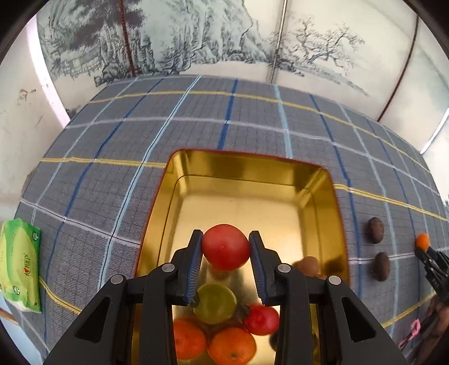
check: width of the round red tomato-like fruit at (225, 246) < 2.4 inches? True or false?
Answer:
true
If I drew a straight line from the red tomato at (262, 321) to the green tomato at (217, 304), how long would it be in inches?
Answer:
The red tomato at (262, 321) and the green tomato at (217, 304) sit about 1.6 inches from each other.
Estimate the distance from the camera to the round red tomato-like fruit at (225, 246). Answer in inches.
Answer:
The image puts the round red tomato-like fruit at (225, 246) at a depth of 3.9 inches.
